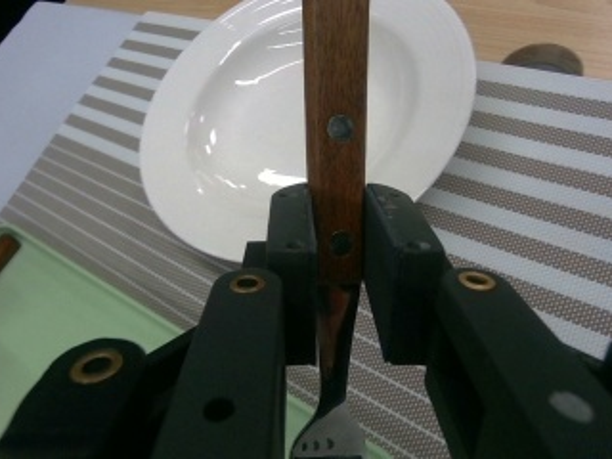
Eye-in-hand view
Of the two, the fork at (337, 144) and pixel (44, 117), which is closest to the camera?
The fork at (337, 144) is the nearer one.
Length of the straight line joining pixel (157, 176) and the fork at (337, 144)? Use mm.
Looks like 202 mm.
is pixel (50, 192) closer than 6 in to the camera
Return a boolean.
false
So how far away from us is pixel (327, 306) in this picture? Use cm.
Somewhere near 10.1 cm.
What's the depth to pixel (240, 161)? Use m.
Somewhere near 0.281 m.
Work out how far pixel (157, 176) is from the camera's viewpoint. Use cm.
Close to 26.4 cm.
